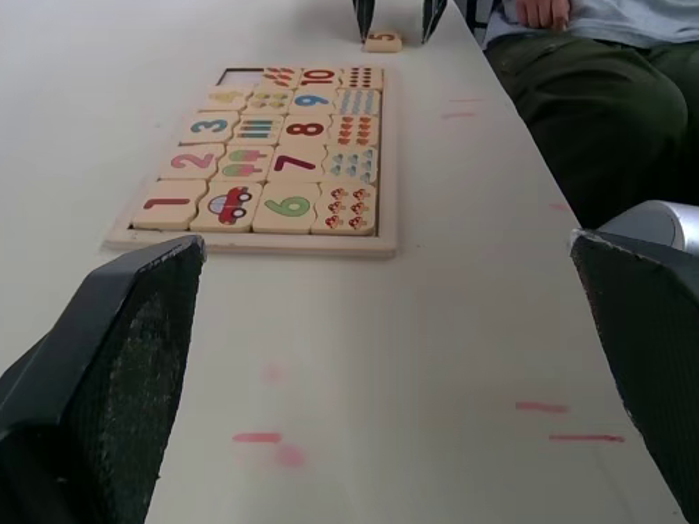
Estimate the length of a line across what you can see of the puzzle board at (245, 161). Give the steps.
Real span ≈ 12.8 cm
Edges: (159, 161), (396, 161)
Apparent span = 396 - 159 = 237 px
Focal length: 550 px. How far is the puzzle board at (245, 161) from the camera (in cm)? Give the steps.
Depth = focal length · real span / apparent span = 550 · 12.8 / 237 = 29.7 cm
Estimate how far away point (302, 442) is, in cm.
16.8
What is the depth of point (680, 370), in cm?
7.1
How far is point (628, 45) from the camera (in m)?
0.917
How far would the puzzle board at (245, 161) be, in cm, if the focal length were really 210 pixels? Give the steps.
Depth = focal length · real span / apparent span = 210 · 12.8 / 237 = 11.3 cm
